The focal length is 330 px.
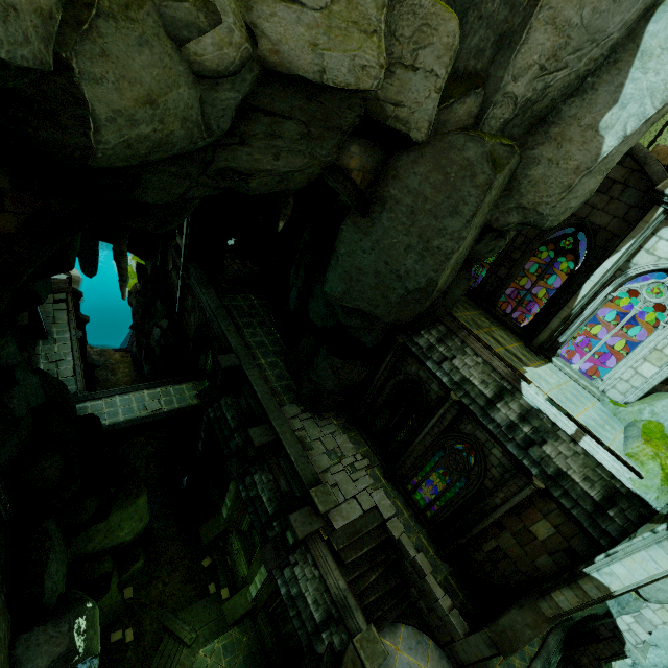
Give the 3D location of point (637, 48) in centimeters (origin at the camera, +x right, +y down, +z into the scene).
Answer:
(692, -652, 762)

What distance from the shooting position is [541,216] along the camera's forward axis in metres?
9.65

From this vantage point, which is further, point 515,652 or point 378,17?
point 515,652

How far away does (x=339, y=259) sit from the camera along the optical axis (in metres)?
11.5

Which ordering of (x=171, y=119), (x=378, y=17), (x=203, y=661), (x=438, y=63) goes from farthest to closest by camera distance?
(x=203, y=661), (x=438, y=63), (x=378, y=17), (x=171, y=119)

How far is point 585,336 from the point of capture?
139ft

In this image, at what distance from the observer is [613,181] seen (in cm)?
1134

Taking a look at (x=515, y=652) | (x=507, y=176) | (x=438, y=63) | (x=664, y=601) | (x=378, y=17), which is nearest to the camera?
(x=378, y=17)

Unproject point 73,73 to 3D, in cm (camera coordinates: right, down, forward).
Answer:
(-256, -256, 328)

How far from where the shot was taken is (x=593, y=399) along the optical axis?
12.0 metres

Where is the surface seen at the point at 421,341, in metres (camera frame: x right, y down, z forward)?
(3.60, 0.32, 13.78)

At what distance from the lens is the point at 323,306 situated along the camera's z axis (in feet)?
46.3

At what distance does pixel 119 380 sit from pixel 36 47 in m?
31.6

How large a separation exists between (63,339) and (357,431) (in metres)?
21.8

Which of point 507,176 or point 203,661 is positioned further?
point 203,661

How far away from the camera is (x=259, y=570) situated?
48.8 ft

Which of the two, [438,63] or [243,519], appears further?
[243,519]

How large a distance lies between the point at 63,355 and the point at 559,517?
28.3 metres

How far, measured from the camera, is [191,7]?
4.28 m

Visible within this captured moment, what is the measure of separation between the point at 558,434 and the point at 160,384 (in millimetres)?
23087

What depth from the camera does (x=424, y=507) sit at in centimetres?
1438

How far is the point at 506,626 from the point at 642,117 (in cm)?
1453

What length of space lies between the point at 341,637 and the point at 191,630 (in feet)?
30.9
